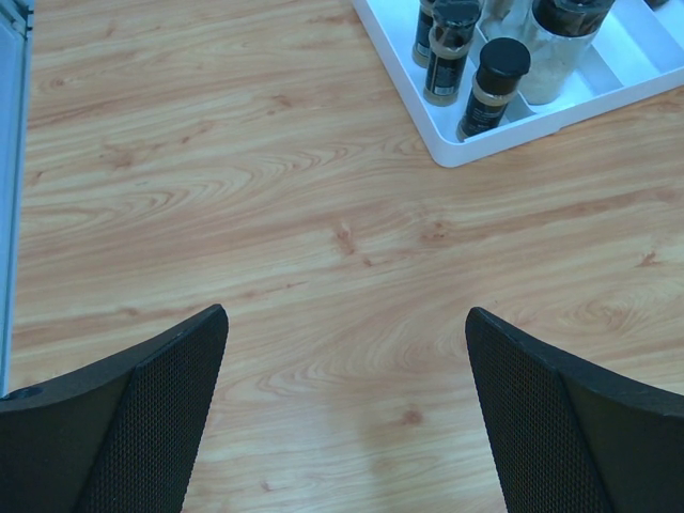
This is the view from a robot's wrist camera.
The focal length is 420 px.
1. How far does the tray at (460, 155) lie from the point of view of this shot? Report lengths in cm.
40.2 centimeters.
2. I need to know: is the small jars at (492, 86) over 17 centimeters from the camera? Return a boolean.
True
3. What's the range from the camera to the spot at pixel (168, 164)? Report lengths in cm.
43.9 centimeters.
